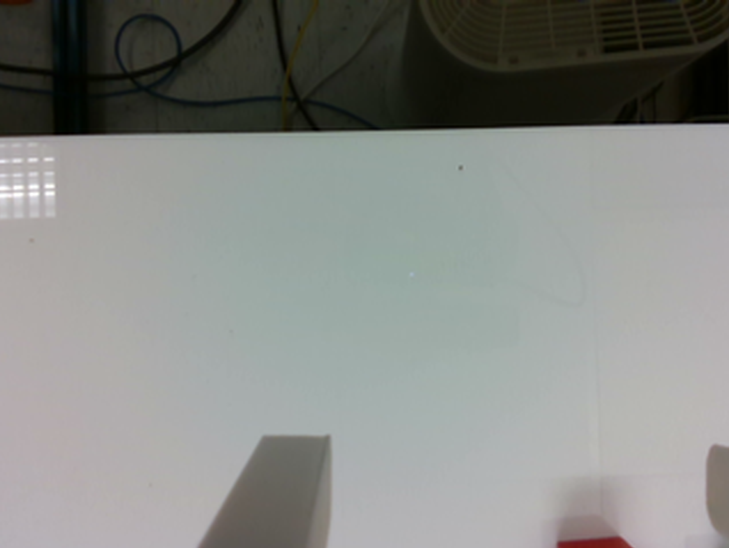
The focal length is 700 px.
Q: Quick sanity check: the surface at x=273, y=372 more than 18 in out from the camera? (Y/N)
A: N
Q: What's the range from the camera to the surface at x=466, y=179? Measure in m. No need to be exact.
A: About 0.35 m from the camera.
